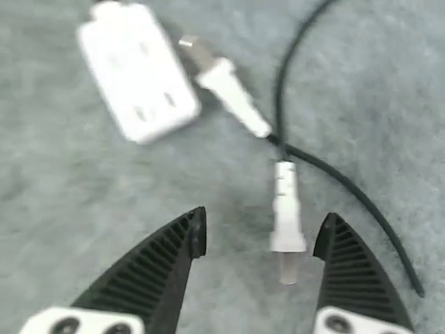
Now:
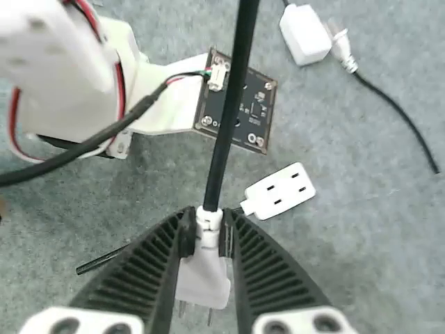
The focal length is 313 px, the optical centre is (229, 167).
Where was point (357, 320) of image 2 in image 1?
out of view
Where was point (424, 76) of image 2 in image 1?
[414, 106]
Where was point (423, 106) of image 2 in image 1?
[406, 169]
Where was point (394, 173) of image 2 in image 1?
hidden
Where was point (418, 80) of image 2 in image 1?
[402, 116]
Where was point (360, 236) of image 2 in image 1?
out of view
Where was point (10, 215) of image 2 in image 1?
out of view
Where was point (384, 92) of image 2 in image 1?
[328, 160]
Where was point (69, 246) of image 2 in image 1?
out of view
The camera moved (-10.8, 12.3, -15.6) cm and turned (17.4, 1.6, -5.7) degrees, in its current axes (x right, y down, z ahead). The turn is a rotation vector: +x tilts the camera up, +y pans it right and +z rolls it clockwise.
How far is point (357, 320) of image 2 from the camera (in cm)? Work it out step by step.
In image 1: out of view, so can't triangulate
Depth ~ 25.5 cm
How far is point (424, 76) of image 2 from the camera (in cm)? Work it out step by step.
In image 1: (414, 106)
Lens distortion: small
Corrected for the turn = (414, 106) rotated by (-17.4, -1.6, 5.7) degrees = (402, 220)
Disparity in y = 220 - 76 = 144 px
Pixels from centre = 220 - 167 = 53 px
Depth = (focal length * move down - pixels from centre * move ahead) / disparity = (313 * 12.3 - 53 * (-15.6)) / 144 = (3849.9 - (-826.8)) / 144 = 4676.7 / 144 = 32.5 cm
